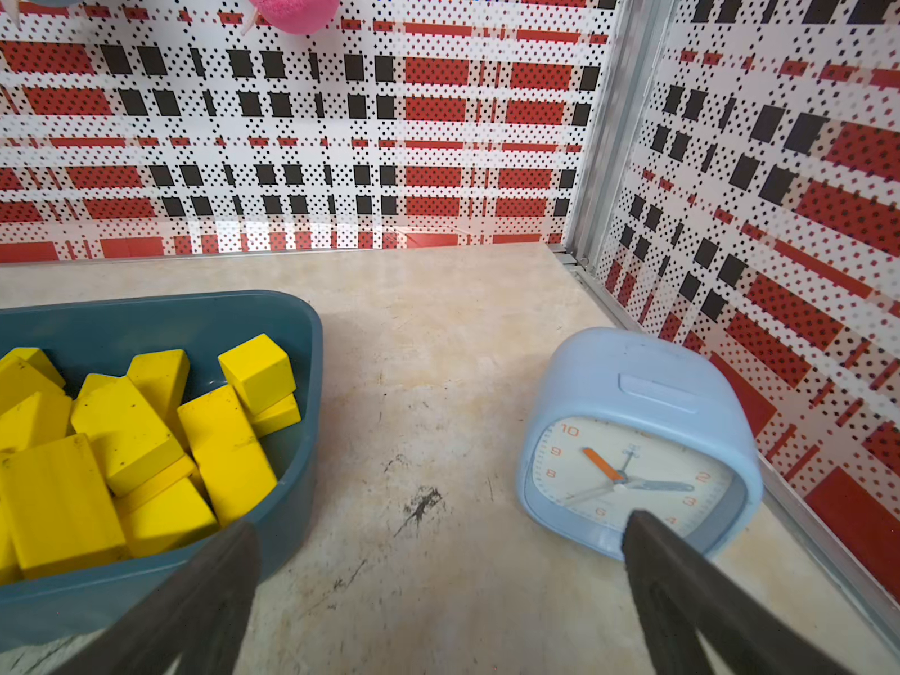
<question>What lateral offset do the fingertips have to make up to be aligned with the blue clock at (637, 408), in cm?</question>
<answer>7.8cm right</answer>
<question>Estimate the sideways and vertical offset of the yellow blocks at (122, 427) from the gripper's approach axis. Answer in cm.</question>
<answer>16.1cm left and 3.8cm down</answer>
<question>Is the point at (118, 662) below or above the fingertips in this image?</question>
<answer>below</answer>
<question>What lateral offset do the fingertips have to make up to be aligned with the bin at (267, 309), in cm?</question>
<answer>11.1cm left</answer>
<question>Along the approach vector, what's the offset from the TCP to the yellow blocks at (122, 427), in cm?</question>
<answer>~8.7cm</answer>
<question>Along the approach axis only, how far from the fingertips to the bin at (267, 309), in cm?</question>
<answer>~16.0cm</answer>
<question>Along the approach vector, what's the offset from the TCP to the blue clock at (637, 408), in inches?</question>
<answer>~2.3in</answer>
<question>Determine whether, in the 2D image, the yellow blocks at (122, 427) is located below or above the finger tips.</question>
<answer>above</answer>
